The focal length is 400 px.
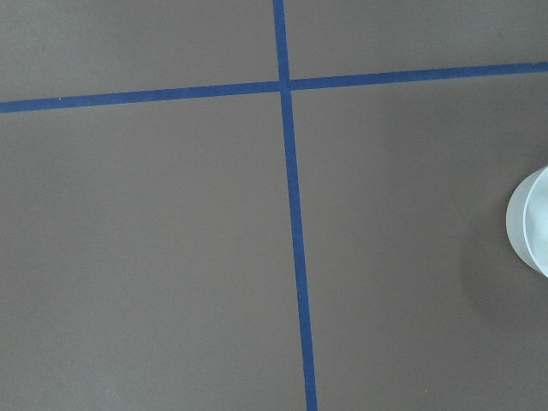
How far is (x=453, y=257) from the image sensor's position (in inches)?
14.56

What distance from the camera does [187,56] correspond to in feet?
1.203

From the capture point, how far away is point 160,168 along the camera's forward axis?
14.38 inches

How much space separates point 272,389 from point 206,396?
6.1 cm

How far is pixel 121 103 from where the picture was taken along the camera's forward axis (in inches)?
14.39

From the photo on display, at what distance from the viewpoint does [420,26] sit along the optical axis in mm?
371

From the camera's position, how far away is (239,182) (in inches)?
14.43

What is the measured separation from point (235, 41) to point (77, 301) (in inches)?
11.01

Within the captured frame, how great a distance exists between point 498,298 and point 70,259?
1.305 feet

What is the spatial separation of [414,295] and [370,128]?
16.0 centimetres

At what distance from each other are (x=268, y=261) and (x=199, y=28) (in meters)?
0.224

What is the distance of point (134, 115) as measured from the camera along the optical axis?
36.5cm

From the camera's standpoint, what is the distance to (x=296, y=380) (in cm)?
36.6

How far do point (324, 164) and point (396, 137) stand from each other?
7.2cm

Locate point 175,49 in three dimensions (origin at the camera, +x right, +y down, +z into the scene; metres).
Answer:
(-0.091, -0.146, 0.367)

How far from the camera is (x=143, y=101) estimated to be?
36.6 cm

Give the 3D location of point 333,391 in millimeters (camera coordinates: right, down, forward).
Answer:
(55, 171, 367)

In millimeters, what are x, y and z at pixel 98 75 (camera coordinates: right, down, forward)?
(-161, -121, 365)
